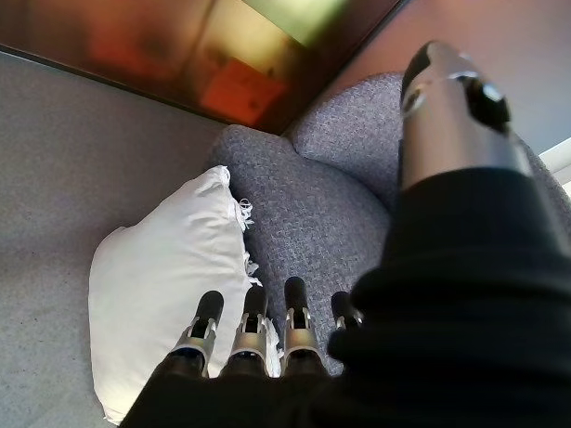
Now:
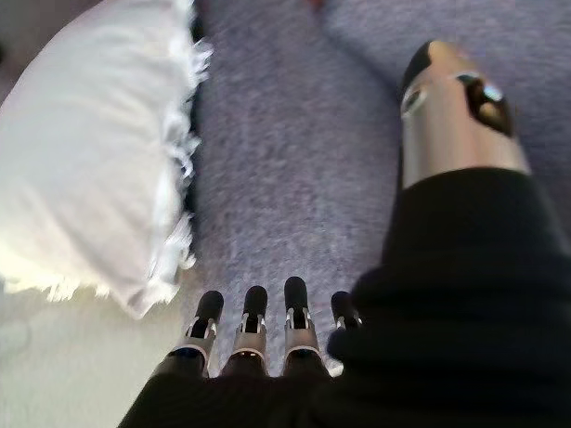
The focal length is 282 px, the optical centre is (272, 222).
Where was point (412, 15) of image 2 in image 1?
[354, 134]
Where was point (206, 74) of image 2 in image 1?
[252, 220]
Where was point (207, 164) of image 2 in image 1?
[274, 281]
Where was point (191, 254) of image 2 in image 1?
[281, 347]
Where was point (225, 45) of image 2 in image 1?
[260, 200]
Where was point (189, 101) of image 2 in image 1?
[244, 240]
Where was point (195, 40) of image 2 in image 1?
[236, 200]
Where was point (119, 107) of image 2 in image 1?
[217, 265]
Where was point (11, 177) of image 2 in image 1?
[153, 337]
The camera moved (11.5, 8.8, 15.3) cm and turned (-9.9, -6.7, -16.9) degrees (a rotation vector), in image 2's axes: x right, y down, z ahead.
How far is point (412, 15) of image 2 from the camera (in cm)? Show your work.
Same point in image 1: (354, 134)
Lens distortion: small
Corrected for the turn = (354, 134) rotated by (9.9, 6.7, 16.9) degrees = (431, 109)
Parallax in y = 109 - 15 = 94 px
Pixels from centre = 109 - 222 = -113 px
Depth = (focal length × move down - pixels from centre × move ahead) / parallax = (282 × 8.8 - (-113) × 15.3) / 94 = (2481.6 - (-1728.9)) / 94 = 4210.5 / 94 = 44.8 cm
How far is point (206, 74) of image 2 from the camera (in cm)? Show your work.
Same point in image 1: (252, 220)
Lens distortion: small
Corrected for the turn = (252, 220) rotated by (9.9, 6.7, 16.9) degrees = (293, 170)
Parallax in y = 170 - 74 = 96 px
Pixels from centre = 170 - 222 = -52 px
Depth = (focal length × move down - pixels from centre × move ahead) / parallax = (282 × 8.8 - (-52) × 15.3) / 96 = (2481.6 - (-795.6)) / 96 = 3277.2 / 96 = 34.1 cm
